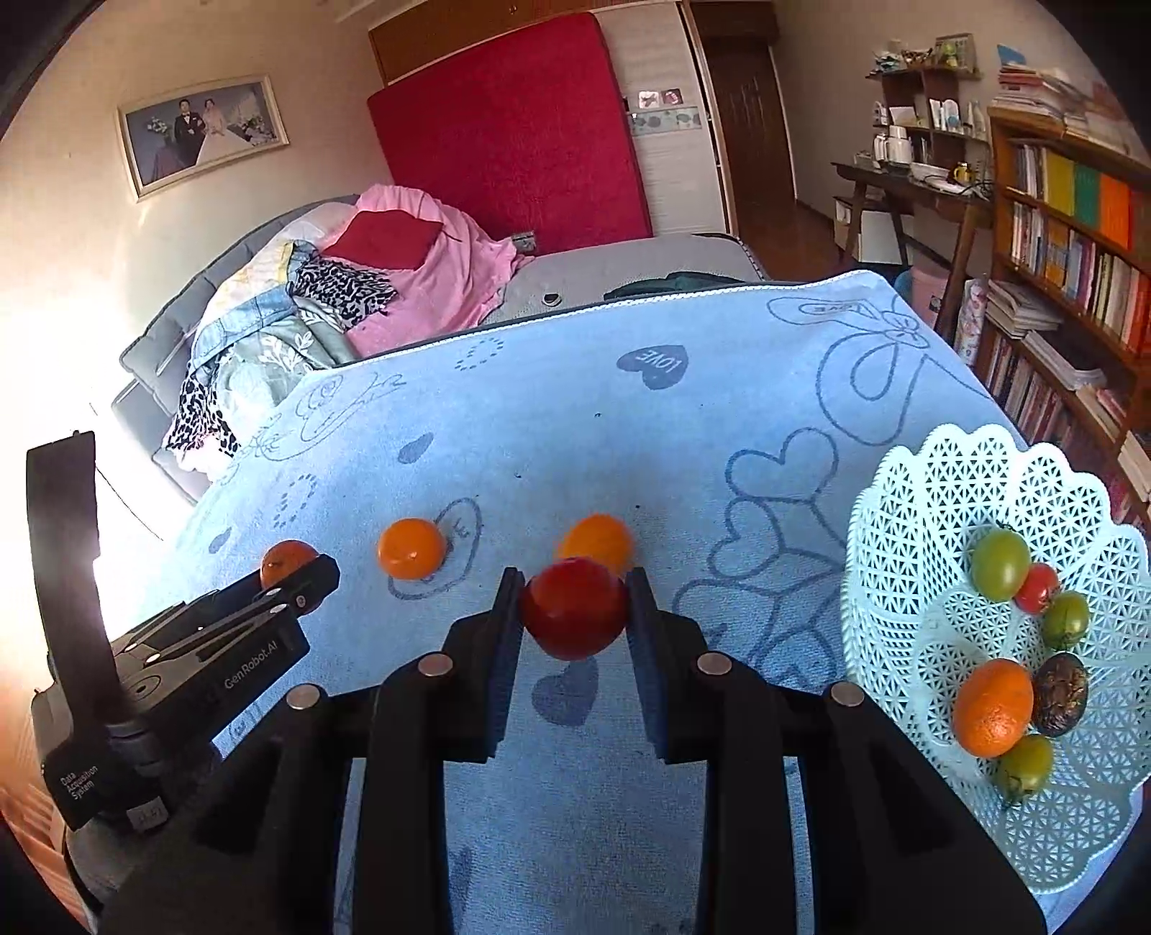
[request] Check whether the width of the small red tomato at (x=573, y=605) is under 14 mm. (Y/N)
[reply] N.
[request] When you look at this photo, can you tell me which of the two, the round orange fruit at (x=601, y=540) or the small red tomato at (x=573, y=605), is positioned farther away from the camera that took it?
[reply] The round orange fruit.
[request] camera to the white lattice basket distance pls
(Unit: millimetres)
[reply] 143 mm.
